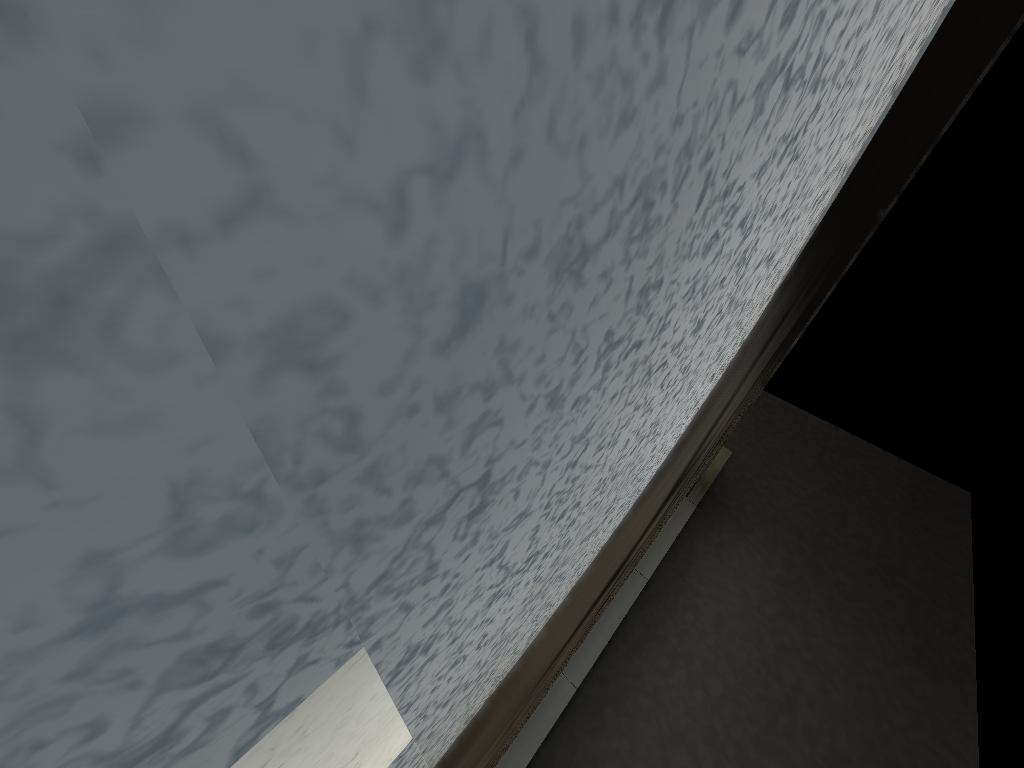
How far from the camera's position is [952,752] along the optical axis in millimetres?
1505

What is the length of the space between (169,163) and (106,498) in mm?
123

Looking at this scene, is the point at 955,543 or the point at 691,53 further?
the point at 955,543

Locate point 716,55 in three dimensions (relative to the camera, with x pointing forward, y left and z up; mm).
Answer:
(296, -159, 255)

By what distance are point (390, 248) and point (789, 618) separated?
245.8 cm

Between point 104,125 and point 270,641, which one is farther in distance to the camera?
point 270,641

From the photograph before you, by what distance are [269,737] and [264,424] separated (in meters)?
0.35

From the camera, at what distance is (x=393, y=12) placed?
0.13 meters

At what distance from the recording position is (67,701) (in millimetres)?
174

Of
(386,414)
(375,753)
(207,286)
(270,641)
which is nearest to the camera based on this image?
(207,286)

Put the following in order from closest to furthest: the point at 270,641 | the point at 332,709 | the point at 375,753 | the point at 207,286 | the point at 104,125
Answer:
1. the point at 104,125
2. the point at 207,286
3. the point at 270,641
4. the point at 332,709
5. the point at 375,753

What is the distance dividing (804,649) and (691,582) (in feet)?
1.67

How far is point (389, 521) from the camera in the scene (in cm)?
29.6

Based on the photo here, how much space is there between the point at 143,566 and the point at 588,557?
61.11 inches

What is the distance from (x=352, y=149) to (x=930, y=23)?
62.39 inches

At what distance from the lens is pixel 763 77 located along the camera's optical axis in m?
0.38

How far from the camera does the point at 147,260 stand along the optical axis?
117mm

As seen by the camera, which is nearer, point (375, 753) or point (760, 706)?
point (375, 753)

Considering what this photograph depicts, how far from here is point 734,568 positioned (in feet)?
6.52

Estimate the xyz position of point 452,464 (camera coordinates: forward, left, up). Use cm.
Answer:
(32.3, 5.0, -6.8)

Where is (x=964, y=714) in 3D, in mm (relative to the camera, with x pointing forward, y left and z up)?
(1603, -1901, -1388)

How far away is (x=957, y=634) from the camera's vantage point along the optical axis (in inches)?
72.59

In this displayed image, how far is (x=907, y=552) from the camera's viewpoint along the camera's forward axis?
7.064 ft
